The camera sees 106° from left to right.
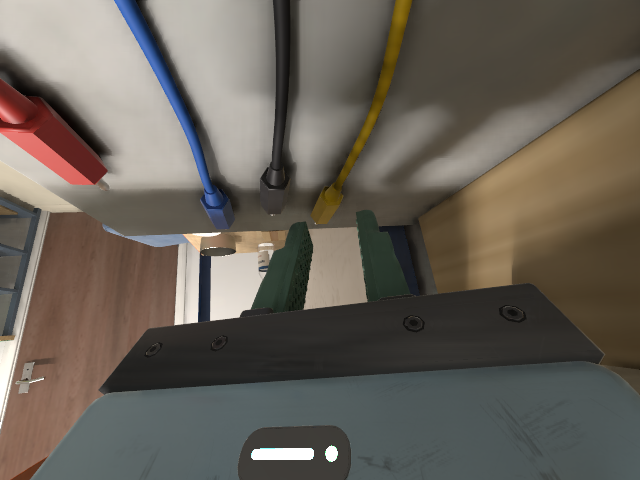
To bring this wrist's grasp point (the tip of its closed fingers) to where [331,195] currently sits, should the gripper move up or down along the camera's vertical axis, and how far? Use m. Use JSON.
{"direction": "up", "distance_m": 0.019}

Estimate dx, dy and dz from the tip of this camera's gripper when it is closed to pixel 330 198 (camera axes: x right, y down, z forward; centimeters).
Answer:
(-0.3, -1.8, -1.4)

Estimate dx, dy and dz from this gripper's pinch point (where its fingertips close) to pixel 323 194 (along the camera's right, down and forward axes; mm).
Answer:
(-7, -20, -11)

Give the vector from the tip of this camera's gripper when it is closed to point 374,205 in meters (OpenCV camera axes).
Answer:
(0.032, -0.020, 0.028)

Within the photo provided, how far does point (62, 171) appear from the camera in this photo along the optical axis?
86mm

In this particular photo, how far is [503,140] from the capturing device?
4.82 inches

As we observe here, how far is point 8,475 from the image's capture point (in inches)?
47.31

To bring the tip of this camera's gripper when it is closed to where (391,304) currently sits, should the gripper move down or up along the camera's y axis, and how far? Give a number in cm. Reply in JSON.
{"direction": "down", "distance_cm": 2.3}

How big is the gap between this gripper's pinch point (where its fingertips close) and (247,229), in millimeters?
80

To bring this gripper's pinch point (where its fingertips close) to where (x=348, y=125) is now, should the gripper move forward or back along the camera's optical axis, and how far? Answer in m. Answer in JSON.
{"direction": "back", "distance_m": 0.053}

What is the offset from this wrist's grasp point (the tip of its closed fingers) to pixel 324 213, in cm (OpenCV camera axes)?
(-0.6, -1.0, -0.2)

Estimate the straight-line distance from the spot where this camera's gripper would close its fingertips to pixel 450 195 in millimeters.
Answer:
97

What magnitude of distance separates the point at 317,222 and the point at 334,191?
0.04m

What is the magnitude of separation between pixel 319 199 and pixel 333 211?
0.48 inches

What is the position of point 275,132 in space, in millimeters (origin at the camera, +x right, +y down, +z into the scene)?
(-16, -40, 89)

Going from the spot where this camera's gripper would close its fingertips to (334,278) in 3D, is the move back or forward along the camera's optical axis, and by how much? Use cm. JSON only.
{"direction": "forward", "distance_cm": 37.2}

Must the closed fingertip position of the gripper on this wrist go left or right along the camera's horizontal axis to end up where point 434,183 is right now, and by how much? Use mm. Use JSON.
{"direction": "right", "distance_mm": 67}

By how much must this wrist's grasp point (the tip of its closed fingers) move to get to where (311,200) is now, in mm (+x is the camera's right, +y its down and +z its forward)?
(-14, -20, 8)

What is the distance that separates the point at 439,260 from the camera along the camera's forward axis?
0.636 feet
